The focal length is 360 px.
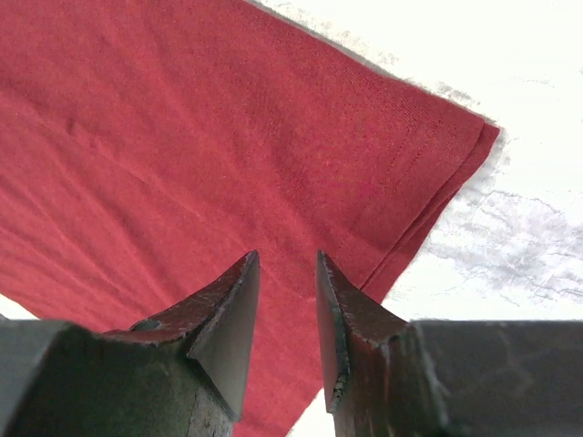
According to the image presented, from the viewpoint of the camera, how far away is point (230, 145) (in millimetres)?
183

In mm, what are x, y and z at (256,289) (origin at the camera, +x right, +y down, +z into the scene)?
(-18, 30, 149)

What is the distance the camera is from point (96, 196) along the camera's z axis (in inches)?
9.50

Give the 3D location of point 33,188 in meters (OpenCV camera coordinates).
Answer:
(-0.199, -0.021, 0.265)

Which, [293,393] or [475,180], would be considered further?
[293,393]

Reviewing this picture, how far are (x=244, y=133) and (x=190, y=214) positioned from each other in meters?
0.068

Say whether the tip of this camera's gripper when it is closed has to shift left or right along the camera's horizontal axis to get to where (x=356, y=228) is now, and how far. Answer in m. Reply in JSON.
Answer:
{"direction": "right", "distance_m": 0.034}

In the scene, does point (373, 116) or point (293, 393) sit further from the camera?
point (293, 393)

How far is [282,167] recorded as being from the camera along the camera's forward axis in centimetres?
17.8

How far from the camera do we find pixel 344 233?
181 mm

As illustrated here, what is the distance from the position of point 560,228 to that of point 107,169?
245 mm

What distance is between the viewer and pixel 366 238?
17.7cm

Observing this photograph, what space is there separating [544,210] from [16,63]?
29.0 cm

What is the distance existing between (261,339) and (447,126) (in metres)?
0.183

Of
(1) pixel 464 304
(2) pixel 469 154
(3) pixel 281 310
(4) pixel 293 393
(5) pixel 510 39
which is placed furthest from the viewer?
(4) pixel 293 393

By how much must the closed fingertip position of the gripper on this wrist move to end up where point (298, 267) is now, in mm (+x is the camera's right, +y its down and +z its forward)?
(5, 10, 53)

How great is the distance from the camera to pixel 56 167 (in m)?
0.243

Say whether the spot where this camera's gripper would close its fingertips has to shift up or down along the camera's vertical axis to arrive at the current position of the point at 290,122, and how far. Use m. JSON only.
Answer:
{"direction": "up", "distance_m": 0.062}

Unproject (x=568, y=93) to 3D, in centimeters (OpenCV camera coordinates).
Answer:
(9.4, -4.3, 12.3)

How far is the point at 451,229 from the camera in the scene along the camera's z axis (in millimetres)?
162

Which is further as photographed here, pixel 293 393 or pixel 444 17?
pixel 293 393

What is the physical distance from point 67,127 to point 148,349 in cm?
22.4

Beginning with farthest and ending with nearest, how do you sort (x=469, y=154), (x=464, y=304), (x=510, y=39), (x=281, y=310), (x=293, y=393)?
(x=293, y=393) → (x=281, y=310) → (x=464, y=304) → (x=469, y=154) → (x=510, y=39)

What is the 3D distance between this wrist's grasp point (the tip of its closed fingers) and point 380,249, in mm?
53

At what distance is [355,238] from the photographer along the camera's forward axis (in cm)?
18.0

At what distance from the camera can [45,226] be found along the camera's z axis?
0.929 feet

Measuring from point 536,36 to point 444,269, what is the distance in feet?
0.334
